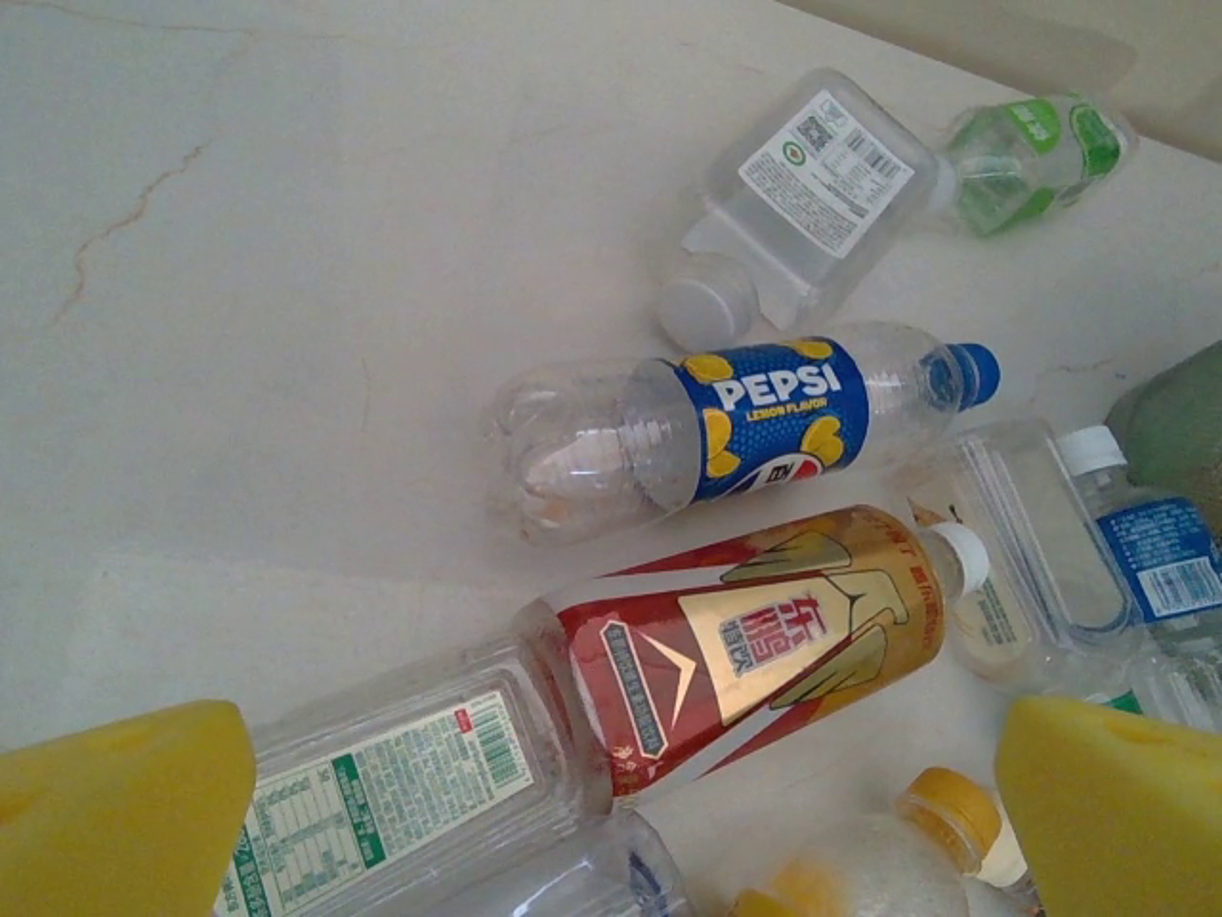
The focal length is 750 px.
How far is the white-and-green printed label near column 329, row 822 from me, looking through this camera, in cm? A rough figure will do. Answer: 18 cm.
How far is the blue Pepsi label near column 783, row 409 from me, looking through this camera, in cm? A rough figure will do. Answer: 27 cm.
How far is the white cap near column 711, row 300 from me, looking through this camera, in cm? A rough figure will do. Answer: 30 cm.
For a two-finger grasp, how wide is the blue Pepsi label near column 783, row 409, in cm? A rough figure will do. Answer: 5 cm.
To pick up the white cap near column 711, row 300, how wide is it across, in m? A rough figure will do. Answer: 0.04 m.
